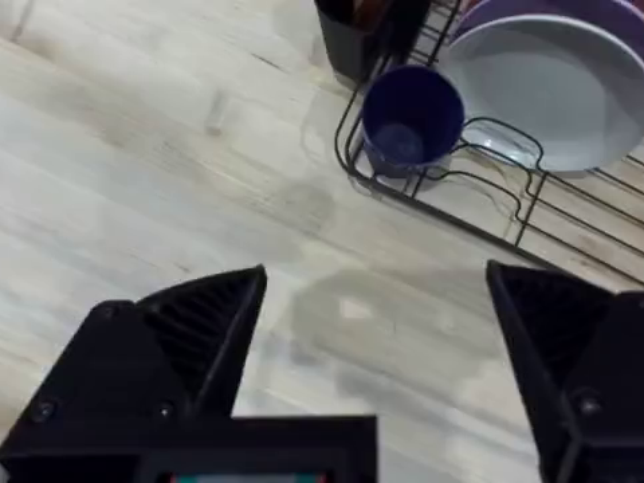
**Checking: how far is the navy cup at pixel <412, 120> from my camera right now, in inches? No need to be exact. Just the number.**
17

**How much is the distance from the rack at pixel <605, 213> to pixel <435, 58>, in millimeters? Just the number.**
232

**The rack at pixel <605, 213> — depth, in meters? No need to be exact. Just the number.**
0.47

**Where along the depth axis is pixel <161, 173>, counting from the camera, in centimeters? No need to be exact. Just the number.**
47

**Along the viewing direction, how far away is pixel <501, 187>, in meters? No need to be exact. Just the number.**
0.47

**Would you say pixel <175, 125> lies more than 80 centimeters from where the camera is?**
No

